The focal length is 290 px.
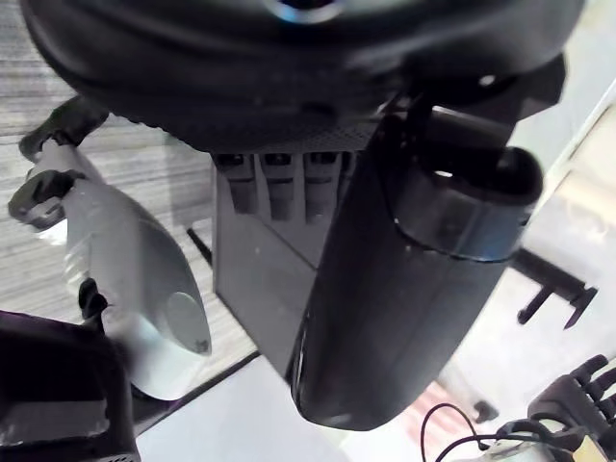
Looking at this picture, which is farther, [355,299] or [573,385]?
[573,385]

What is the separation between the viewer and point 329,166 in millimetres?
131

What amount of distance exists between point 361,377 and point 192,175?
0.88 meters

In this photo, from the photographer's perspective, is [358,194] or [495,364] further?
[495,364]

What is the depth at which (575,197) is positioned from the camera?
526 mm

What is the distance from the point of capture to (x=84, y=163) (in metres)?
0.49

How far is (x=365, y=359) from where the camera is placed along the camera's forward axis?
0.230 feet

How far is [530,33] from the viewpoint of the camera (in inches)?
1.63

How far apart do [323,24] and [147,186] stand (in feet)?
2.85

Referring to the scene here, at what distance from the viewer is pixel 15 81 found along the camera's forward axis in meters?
0.50

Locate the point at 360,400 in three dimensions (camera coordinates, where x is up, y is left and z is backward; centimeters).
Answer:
(-4.4, -1.1, -8.0)

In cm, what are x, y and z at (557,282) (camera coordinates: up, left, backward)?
(-8.6, -48.3, -60.3)

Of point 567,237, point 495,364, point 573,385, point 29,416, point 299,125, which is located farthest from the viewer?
point 495,364

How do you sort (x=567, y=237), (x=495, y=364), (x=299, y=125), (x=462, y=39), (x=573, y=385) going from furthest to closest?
(x=495, y=364), (x=567, y=237), (x=573, y=385), (x=299, y=125), (x=462, y=39)

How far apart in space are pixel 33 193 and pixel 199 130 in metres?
0.49

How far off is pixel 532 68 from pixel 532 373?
92.8 centimetres

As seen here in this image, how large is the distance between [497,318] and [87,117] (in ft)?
3.42

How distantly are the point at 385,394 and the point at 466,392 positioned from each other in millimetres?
1034

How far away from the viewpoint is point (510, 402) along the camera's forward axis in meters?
0.81

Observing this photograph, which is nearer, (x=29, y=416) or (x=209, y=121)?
(x=209, y=121)

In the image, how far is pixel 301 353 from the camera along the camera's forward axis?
0.08 meters

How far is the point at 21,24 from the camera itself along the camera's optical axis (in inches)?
18.51

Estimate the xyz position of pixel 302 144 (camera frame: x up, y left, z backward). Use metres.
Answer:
(0.025, 0.005, -0.076)
